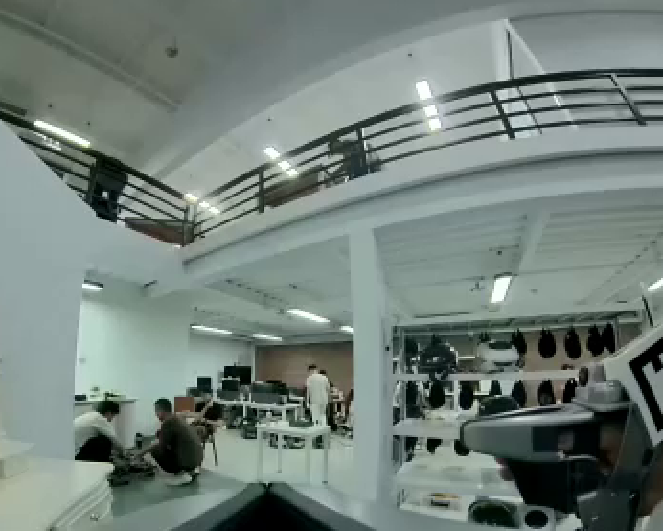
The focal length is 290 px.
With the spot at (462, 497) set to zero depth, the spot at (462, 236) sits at 1.09 m.
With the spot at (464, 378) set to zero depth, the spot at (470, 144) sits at 0.36 m.
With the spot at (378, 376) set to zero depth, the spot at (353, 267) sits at 0.41 m.
